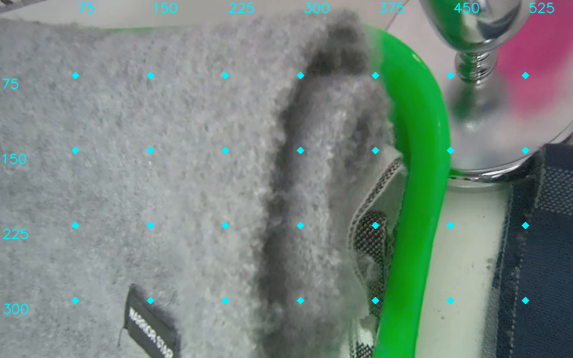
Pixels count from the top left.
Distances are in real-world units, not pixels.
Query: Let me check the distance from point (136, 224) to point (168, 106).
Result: 54 mm
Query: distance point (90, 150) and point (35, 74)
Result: 57 mm
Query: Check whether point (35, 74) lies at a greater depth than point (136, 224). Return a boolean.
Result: True
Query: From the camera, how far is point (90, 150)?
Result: 164 mm
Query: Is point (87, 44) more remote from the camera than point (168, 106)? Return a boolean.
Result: True
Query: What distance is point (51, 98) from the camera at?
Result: 177 mm
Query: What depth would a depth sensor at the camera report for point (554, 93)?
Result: 185 mm
